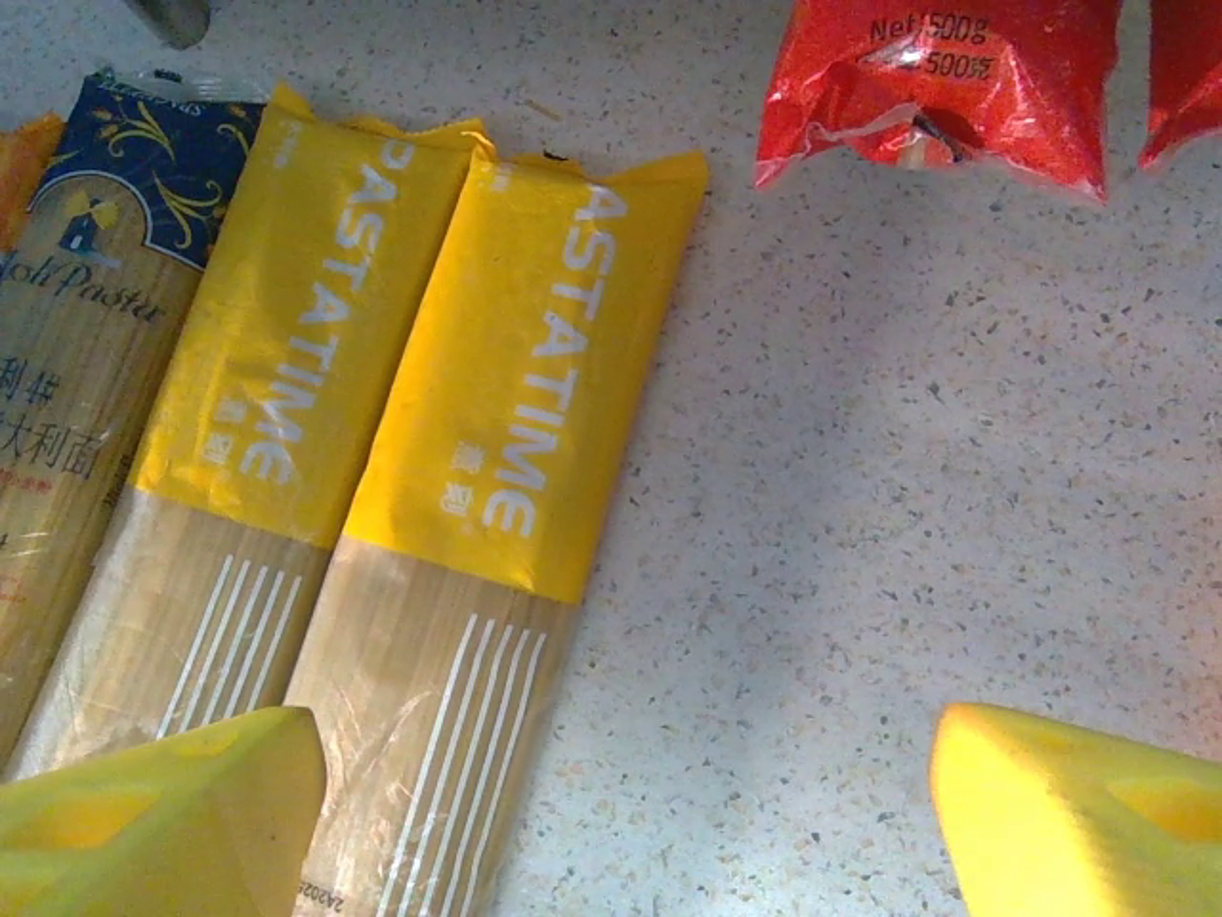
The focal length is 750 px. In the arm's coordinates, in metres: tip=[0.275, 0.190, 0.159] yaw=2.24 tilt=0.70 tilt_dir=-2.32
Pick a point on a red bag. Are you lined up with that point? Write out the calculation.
Red bag: at (1186, 123)
Going straight down, the gripper lands at: (686, 682)
Offset right in the image ≈ 0.120 m
Offset up in the image ≈ 0.123 m
Image right, in the arm's axes = (cos(yaw), sin(yaw)) = (cos(2.24), sin(2.24)) = (-0.620, 0.784)
Image up, in the arm's axes = (-sin(yaw), cos(yaw)) = (-0.784, -0.620)
Move = offset right * image right + offset up * image up = 0.120 * (-0.620, 0.784) + 0.123 * (-0.784, -0.620) = (-0.171, 0.018) m
New position = tip + move = (0.275, 0.190) + (-0.171, 0.018) = (0.104, 0.208) m
Distance to move = sqrt((-0.171)^2 + 0.018^2) = 0.172 m
Lined up (within 0.02 m)? 0.172 >= 0.02, so no
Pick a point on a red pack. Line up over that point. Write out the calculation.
Red pack: at (902, 81)
Going straight down, the gripper lands at: (686, 682)
Offset right in the image ≈ 0.059 m
Offset up in the image ≈ 0.136 m
Image right, in the arm's axes = (cos(yaw), sin(yaw)) = (cos(2.24), sin(2.24)) = (-0.620, 0.784)
Image up, in the arm's axes = (-sin(yaw), cos(yaw)) = (-0.784, -0.620)
Move = offset right * image right + offset up * image up = 0.059 * (-0.620, 0.784) + 0.136 * (-0.784, -0.620) = (-0.143, -0.038) m
New position = tip + move = (0.275, 0.190) + (-0.143, -0.038) = (0.132, 0.152) m
Distance to move = sqrt((-0.143)^2 + (-0.038)^2) = 0.148 m
Lined up before moving (within 0.02 m)? 0.148 >= 0.02, so no
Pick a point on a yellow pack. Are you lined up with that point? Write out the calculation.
Yellow pack: at (503, 430)
Going straight down, the gripper lands at: (686, 682)
Offset right in the image ≈ -0.051 m
Offset up in the image ≈ 0.076 m
Image right, in the arm's axes = (cos(yaw), sin(yaw)) = (cos(2.24), sin(2.24)) = (-0.620, 0.784)
Image up, in the arm's axes = (-sin(yaw), cos(yaw)) = (-0.784, -0.620)
Move = offset right * image right + offset up * image up = -0.051 * (-0.620, 0.784) + 0.076 * (-0.784, -0.620) = (-0.028, -0.087) m
New position = tip + move = (0.275, 0.190) + (-0.028, -0.087) = (0.247, 0.103) m
Distance to move = sqrt((-0.028)^2 + (-0.087)^2) = 0.091 m
Lined up (within 0.02 m)? 0.091 >= 0.02, so no
